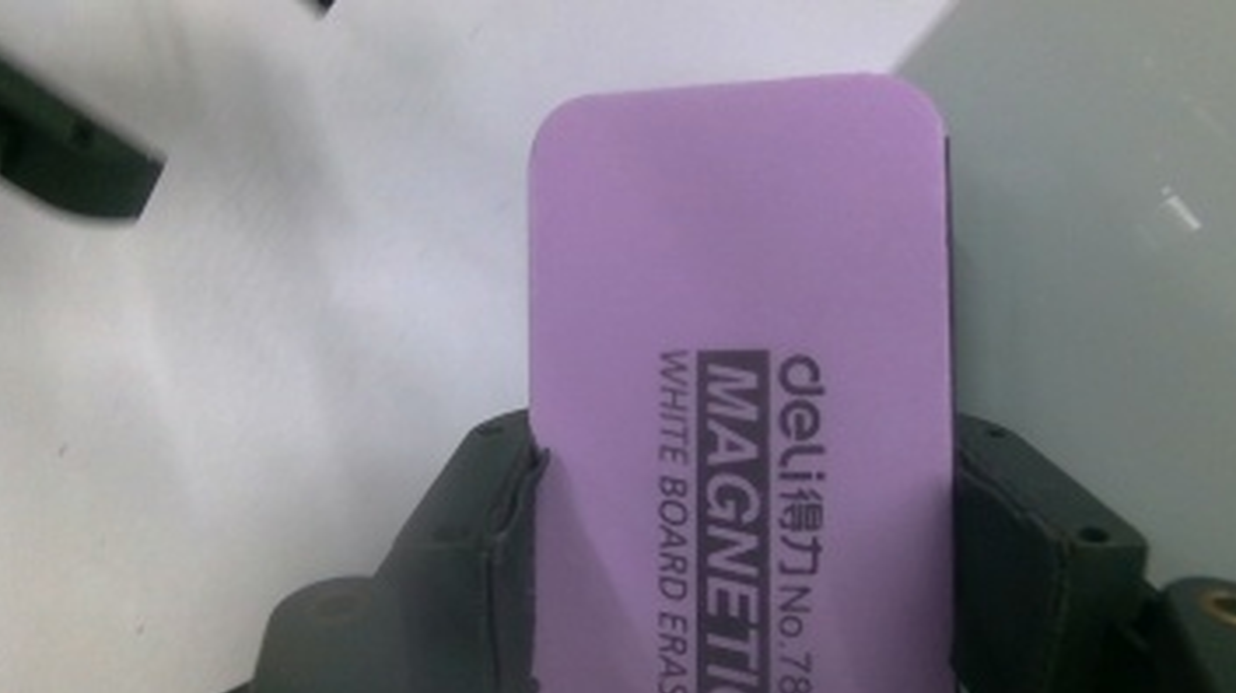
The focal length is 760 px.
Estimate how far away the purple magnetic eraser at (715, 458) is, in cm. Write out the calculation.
Real size ≈ 4.6 cm
Edge pixels: (554, 458), (950, 458)
Apparent size = 950 - 554 = 396 px
Depth = focal length × real size / apparent size = 760 × 4.6 / 396 = 8.8 cm
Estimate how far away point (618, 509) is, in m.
0.09
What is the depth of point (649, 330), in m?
0.09
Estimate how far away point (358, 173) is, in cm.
23.2
